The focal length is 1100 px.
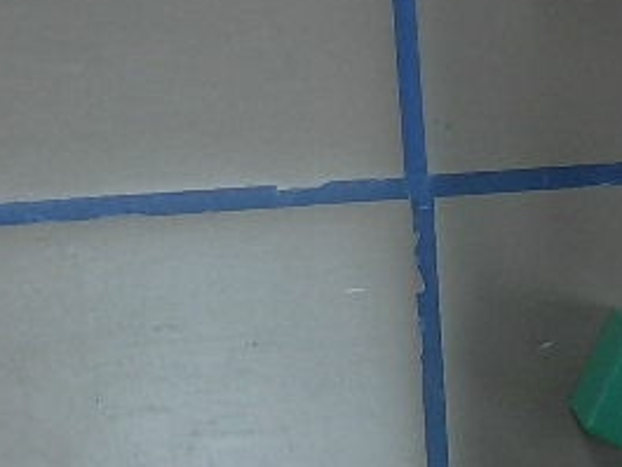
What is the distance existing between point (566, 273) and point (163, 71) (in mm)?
193

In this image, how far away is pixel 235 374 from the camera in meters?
0.489

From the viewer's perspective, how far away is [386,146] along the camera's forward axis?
1.548 feet

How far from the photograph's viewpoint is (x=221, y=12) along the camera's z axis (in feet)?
1.546

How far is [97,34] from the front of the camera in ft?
1.565

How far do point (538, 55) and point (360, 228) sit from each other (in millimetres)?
105

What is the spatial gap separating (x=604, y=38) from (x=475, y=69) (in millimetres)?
55

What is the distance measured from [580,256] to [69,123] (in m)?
0.227

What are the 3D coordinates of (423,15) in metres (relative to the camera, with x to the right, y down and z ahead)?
(0.047, -0.091, 0.464)

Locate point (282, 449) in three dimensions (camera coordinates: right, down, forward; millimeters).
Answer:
(-13, 97, 491)

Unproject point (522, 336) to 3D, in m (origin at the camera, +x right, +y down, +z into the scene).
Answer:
(0.093, 0.045, 0.476)

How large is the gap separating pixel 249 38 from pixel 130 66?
0.052m

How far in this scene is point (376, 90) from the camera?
18.48 inches

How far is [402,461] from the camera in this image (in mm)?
487

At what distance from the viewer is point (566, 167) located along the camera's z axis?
46.6cm

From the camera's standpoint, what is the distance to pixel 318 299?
1.581 ft

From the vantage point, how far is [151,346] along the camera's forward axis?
0.491 m

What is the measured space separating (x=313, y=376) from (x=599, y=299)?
13.1 centimetres
